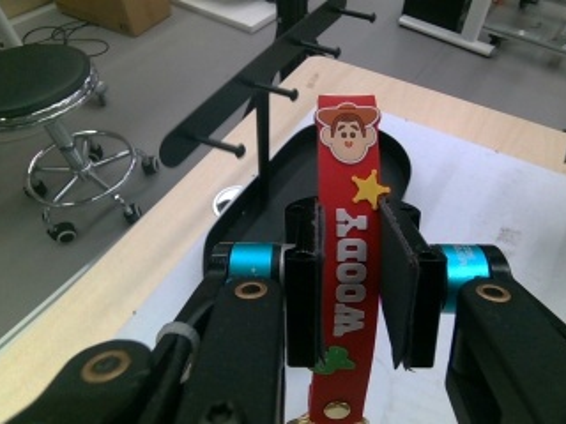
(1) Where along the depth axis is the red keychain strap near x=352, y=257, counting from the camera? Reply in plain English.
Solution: I'd estimate 0.102 metres.
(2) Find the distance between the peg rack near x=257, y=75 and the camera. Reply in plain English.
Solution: Around 0.291 metres.
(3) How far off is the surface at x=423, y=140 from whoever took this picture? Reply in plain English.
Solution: It's 0.506 metres away.
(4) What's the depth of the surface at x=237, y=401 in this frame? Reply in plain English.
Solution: About 0.048 metres.
